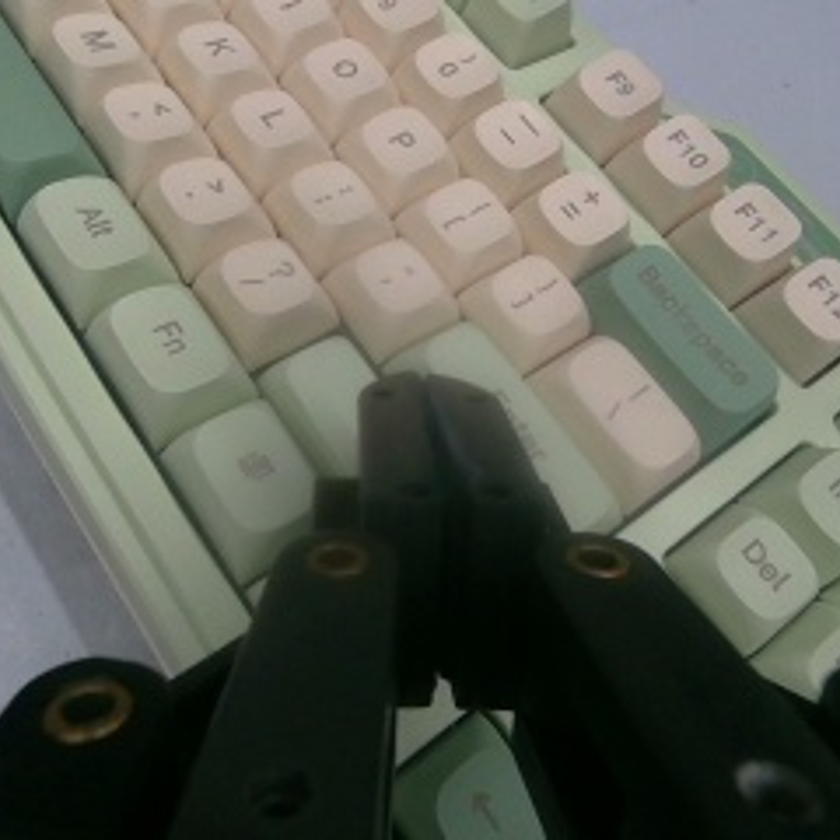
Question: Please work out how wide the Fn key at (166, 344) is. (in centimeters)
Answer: 1.7

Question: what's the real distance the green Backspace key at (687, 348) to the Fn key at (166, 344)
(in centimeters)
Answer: 8.4

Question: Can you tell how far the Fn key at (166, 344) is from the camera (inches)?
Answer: 4.3

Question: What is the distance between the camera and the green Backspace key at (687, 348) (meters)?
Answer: 0.126

